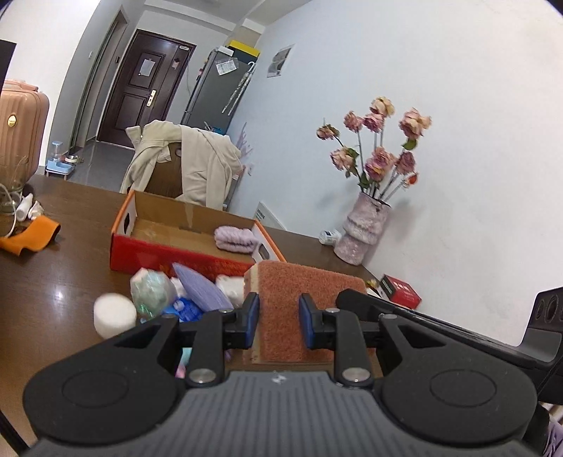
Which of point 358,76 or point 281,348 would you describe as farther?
point 358,76

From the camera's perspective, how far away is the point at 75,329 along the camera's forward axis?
0.238 meters

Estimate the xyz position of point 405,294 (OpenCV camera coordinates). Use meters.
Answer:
(0.343, 0.165, 0.654)

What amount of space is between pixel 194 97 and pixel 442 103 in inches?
105.95

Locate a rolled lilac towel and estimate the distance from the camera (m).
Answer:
(234, 239), 0.601 m

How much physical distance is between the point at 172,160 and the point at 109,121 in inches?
149.21

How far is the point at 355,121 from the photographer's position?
78.8cm

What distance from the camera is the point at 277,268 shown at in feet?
0.545

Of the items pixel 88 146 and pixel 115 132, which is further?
pixel 115 132

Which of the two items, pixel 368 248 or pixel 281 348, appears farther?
pixel 368 248

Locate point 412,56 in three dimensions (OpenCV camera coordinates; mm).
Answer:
(564, -761, 825)

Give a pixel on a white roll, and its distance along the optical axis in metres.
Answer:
(114, 315), 0.263 metres

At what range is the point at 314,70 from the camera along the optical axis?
1494 millimetres

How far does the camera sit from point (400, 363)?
0.218ft

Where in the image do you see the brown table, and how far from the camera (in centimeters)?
[70, 274], 30.8 centimeters

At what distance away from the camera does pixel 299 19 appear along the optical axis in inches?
75.57

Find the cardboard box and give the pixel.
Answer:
(183, 243)

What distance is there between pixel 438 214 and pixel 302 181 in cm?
80.2

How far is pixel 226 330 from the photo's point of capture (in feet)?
0.309

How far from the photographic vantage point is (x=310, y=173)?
1.338 m

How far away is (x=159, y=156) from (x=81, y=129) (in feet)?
10.458
